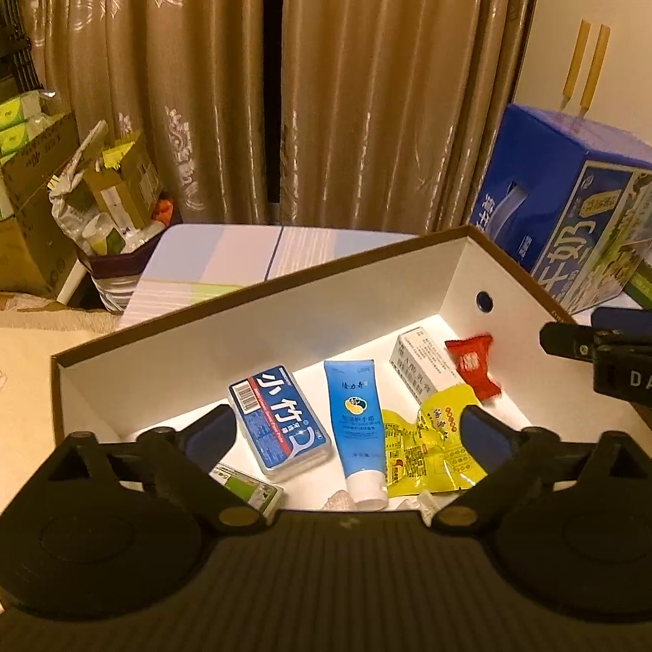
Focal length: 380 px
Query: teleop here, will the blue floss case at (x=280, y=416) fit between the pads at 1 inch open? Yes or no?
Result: no
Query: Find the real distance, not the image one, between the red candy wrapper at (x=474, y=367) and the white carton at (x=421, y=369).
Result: 5.9 centimetres
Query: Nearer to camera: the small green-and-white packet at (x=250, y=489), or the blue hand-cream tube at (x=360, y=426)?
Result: the small green-and-white packet
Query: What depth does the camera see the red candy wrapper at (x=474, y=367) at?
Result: 32.0 centimetres
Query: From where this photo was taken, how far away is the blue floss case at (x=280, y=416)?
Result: 26.4 centimetres
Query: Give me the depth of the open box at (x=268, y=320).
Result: 25.7 centimetres
